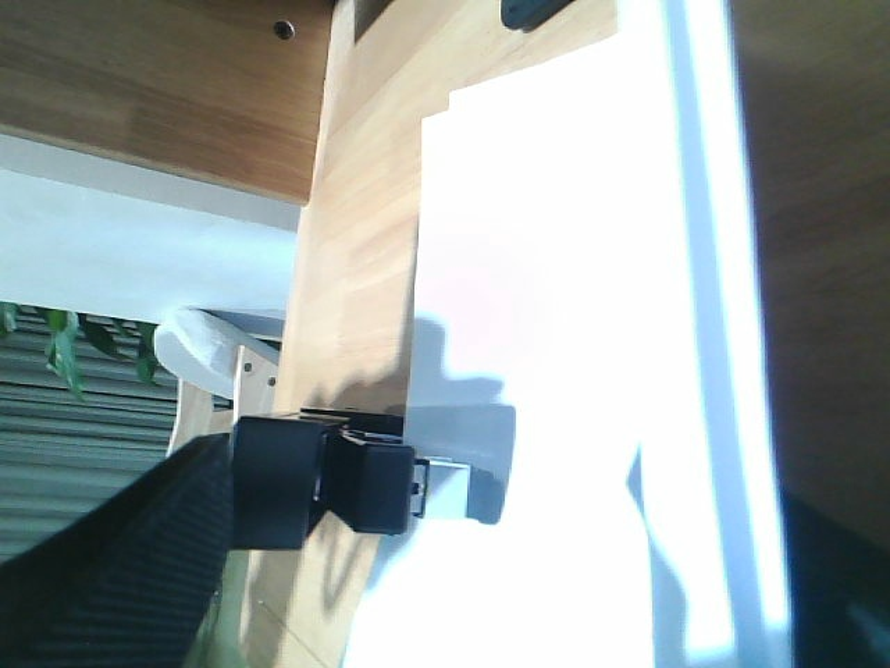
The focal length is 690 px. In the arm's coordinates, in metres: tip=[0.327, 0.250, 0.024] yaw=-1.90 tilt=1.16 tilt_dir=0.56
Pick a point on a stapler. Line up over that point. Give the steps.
Stapler: pixel (363, 487)
Going straight down, the gripper lands at: (704, 490)
Gap right in the image ≈ -0.054 m
Gap up in the image ≈ 0.000 m
Image right, in the arm's axes = (cos(yaw), sin(yaw)) = (cos(-1.90), sin(-1.90)) = (-0.323, -0.946)
Image up, in the arm's axes = (-sin(yaw), cos(yaw)) = (0.946, -0.323)
Move = gap right · image right + gap up · image up = -0.054 · (-0.323, -0.946) + 0.000 · (0.946, -0.323) = (0.017, 0.051) m
Target = tip + move = (0.327, 0.250) + (0.017, 0.051) = (0.344, 0.301) m
Distance to move = √(0.017² + 0.051²) = 0.054 m
Lined up before moving (within 0.02 m)? 0.054 ≥ 0.02, so no
